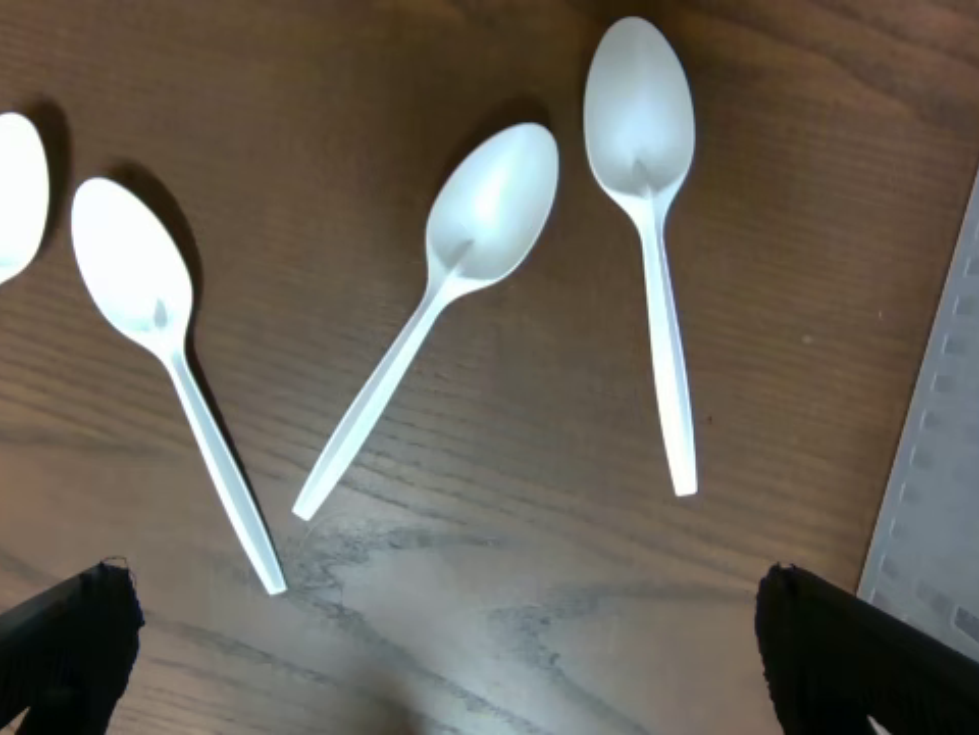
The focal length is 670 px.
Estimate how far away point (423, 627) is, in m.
0.261
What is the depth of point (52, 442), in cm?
25.9
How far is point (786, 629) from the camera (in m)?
0.087
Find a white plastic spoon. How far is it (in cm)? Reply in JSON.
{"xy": [490, 207], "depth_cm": 23.0}
